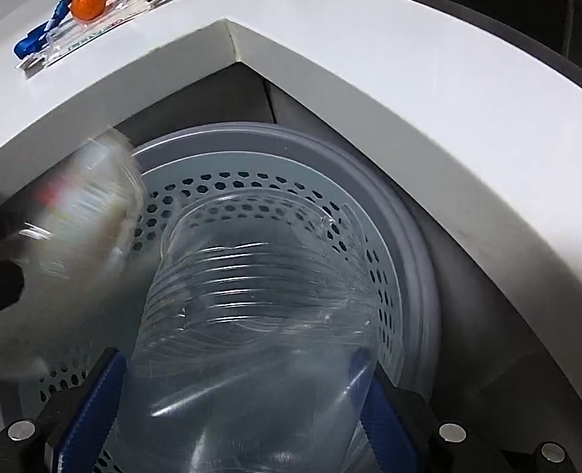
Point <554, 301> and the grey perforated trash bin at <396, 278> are 9 centimeters apart.
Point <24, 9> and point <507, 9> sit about 77 centimeters from each other.
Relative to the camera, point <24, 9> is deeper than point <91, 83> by 30 centimeters.
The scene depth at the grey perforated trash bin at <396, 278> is 18 centimeters.
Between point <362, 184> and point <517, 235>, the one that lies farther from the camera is point <362, 184>.
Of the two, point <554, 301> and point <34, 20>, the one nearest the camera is point <554, 301>.
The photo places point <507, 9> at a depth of 20 centimeters.
